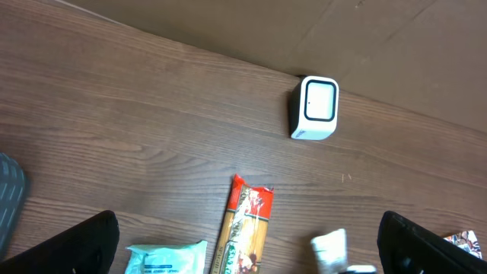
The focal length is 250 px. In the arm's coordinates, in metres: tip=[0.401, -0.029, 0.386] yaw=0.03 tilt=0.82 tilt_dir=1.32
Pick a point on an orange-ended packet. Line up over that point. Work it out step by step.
Orange-ended packet: at (237, 258)
Spot straight below the gripper: (184, 220)
Offset right in the image ~ 0.092 m
Offset up in the image ~ -0.062 m
Image right, in the arm's axes = (cos(yaw), sin(yaw)) = (cos(0.03), sin(0.03)) = (1.000, 0.030)
Image up, in the arm's axes = (-sin(yaw), cos(yaw)) = (-0.030, 1.000)
Move = offset right * image right + offset up * image up = 0.092 * (1.000, 0.030) + (-0.062) * (-0.030, 1.000) = (0.094, -0.059) m
New position = tip + move = (0.401, -0.029) + (0.094, -0.059) = (0.495, -0.088) m
Length of the move = sqrt(0.094**2 + (-0.059)**2) = 0.111 m
Lined up already (within 0.02 m)? 0.111 >= 0.02, so no
